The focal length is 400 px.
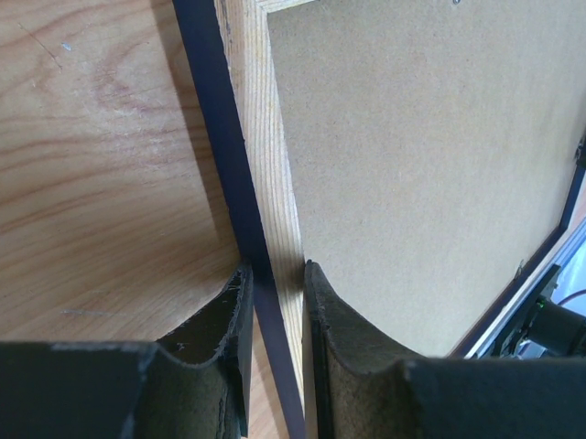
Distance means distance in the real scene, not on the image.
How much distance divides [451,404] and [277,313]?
5.13 inches

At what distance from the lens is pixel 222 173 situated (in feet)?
0.425

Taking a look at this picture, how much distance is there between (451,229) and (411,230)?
5.4 cm

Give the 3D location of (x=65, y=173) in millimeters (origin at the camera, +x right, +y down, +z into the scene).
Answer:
(-57, -12, 98)

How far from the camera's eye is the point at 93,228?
0.108 m

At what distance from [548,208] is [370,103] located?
35.8 cm

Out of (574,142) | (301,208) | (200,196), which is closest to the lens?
(200,196)

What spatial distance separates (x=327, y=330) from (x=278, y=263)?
0.212 feet

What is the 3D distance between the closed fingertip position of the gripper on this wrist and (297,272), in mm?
9

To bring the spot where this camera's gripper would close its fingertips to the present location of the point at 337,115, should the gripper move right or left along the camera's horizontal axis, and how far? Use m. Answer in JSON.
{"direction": "right", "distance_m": 0.023}

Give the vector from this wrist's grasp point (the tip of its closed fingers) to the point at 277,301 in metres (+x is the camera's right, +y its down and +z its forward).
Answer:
(-0.001, 0.013, 0.005)

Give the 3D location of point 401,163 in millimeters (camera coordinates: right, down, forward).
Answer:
(53, -28, 197)

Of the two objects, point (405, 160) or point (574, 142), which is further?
point (574, 142)

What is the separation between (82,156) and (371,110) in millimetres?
114

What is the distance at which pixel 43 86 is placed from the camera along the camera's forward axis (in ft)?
0.290

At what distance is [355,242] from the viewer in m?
0.193

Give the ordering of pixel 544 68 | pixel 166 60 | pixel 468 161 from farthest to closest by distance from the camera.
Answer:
pixel 544 68 → pixel 468 161 → pixel 166 60

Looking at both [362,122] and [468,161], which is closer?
[362,122]

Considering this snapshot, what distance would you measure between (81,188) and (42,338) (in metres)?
0.045

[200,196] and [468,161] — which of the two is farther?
[468,161]

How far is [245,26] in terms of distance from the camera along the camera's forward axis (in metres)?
0.108

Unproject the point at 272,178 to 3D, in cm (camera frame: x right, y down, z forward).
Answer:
(-0.7, -1.4, 13.2)

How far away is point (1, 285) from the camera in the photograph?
96 mm

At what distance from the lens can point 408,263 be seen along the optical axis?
0.788ft

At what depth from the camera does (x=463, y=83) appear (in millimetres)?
212

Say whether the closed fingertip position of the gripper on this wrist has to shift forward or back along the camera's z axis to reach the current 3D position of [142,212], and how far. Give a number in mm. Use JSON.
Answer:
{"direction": "back", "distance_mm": 33}

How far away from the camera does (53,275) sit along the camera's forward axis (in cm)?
10.4
